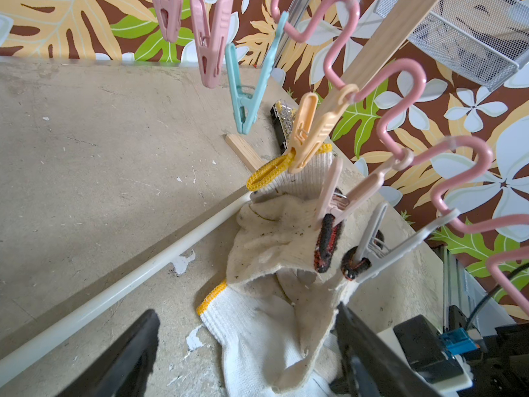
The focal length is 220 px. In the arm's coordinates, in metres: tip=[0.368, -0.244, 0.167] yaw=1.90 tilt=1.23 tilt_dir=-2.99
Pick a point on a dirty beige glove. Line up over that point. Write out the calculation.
Dirty beige glove: at (278, 237)
Where the gripper would land: (173, 363)
Gap right in the picture ≈ 0.068 m
Gap up in the picture ≈ 0.094 m
Picture right, in the arm's axes = (cos(yaw), sin(yaw)) = (cos(1.90), sin(1.90)) = (-0.323, 0.946)
Picture up, in the arm's axes = (-sin(yaw), cos(yaw)) = (-0.946, -0.323)
Move = gap right × picture right + gap up × picture up = 0.068 × (-0.323, 0.946) + 0.094 × (-0.946, -0.323) = (-0.111, 0.034) m
New position = tip + move = (0.368, -0.244) + (-0.111, 0.034) = (0.257, -0.210) m
Distance to move = √((-0.111)² + 0.034²) = 0.116 m
Lined up already (within 0.02 m)? 0.116 ≥ 0.02, so no
